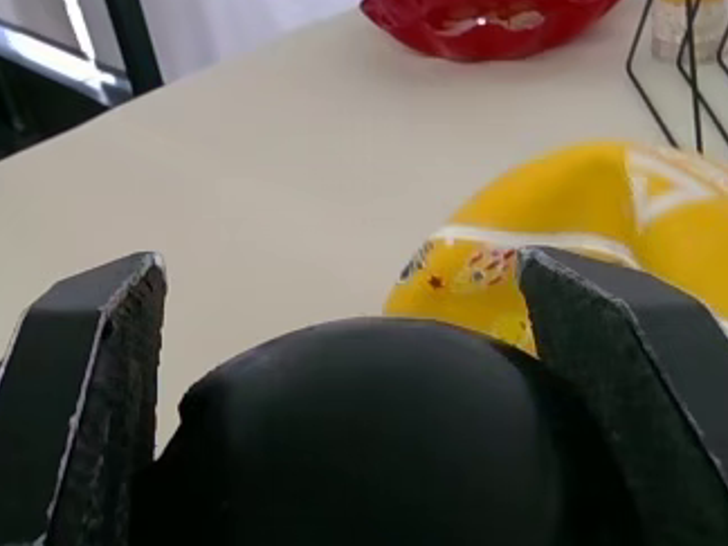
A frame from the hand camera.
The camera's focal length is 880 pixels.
[request] Report the point-to-point distance between the spot at (396, 511) and the spot at (675, 248).
Options: 15.7 centimeters | 33.8 centimeters | 23.0 centimeters | 49.6 centimeters
[reply] 23.0 centimeters
[request] Estimate the distance between the camera and the spot at (499, 472).
Options: 16.0 centimeters | 7.3 centimeters
[reply] 7.3 centimeters
[request] Let me know the depth of the spot at (675, 248).
Options: 27.9 centimeters | 13.1 centimeters
[reply] 27.9 centimeters
[request] How much further from the lens than the spot at (412, 349) is the spot at (538, 50)?
Options: 15.1 centimeters | 64.6 centimeters | 31.2 centimeters
[reply] 64.6 centimeters
[request] In terms of distance to the camera, which is greater: the spot at (488, 261) or the spot at (428, 506)?
Options: the spot at (488, 261) | the spot at (428, 506)
[reply] the spot at (488, 261)
